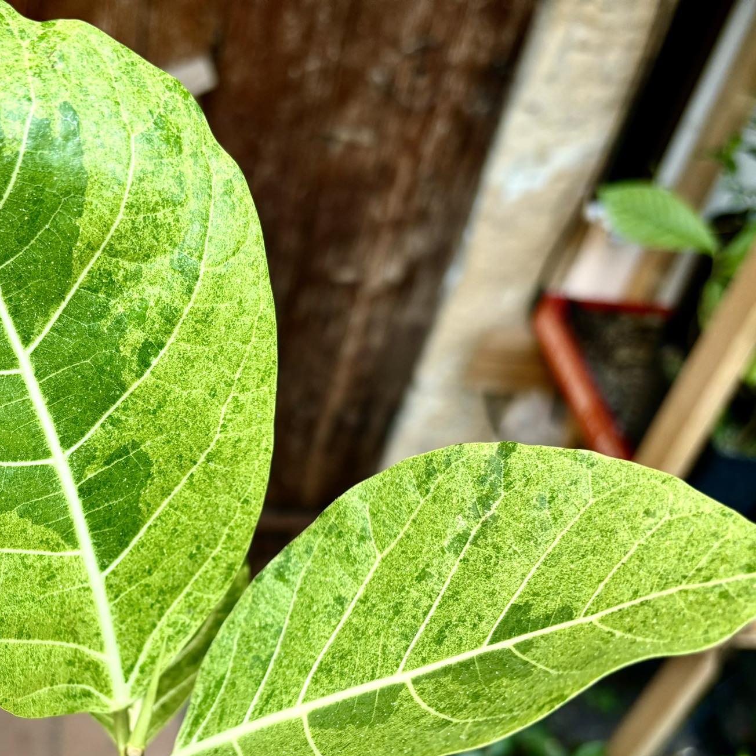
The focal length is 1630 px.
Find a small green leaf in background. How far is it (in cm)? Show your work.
Pixel: (188, 662)
Edges: (111, 733), (248, 567)
Apparent size = √((248 - 111)² + (733 - 567)²) = 215 px
Real size ≈ 6.8 cm
Distance = focal length · real size / apparent size = 1630 · 6.8 / 215 = 51.6 cm
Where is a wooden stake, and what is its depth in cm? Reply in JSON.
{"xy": [660, 712], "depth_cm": 95.3}
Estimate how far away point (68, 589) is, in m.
0.459
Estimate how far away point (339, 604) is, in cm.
46.0
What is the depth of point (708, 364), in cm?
80.4
